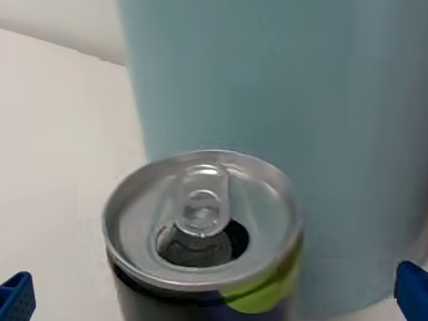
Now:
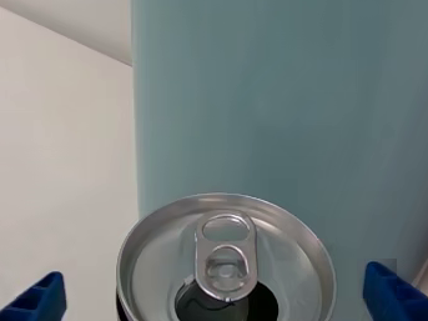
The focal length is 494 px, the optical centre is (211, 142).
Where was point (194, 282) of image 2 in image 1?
[174, 226]
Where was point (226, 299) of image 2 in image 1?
[201, 234]
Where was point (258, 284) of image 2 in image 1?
[232, 221]
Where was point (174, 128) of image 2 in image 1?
[160, 106]
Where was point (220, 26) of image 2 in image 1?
[183, 2]
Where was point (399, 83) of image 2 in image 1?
[351, 31]
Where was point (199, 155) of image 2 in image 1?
[185, 128]
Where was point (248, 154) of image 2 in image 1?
[228, 119]
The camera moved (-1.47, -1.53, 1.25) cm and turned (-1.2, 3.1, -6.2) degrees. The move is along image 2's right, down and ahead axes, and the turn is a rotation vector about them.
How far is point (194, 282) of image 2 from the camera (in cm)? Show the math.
In image 1: (174, 226)
Lens distortion: small
With the camera's turn undone = (174, 226) rotated by (1.2, -3.1, 6.2) degrees = (139, 210)
Parallax in y = 210 - 282 = -72 px
Pixels from centre = 210 - 142 = 68 px
Depth = (focal length * move down - pixels from centre * move ahead) / parallax = (494 * (-1.53) - 68 * 1.25) / (-72) = (-755.82 - 85) / (-72) = -840.82 / (-72) = 11.7 cm
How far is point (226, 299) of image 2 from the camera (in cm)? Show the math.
In image 1: (201, 234)
Lens distortion: small
With the camera's turn undone = (201, 234) rotated by (1.2, -3.1, 6.2) degrees = (165, 221)
Parallax in y = 221 - 299 = -78 px
Pixels from centre = 221 - 142 = 79 px
Depth = (focal length * move down - pixels from centre * move ahead) / parallax = (494 * (-1.53) - 79 * 1.25) / (-78) = (-755.82 - 98.75) / (-78) = -854.57 / (-78) = 11.0 cm
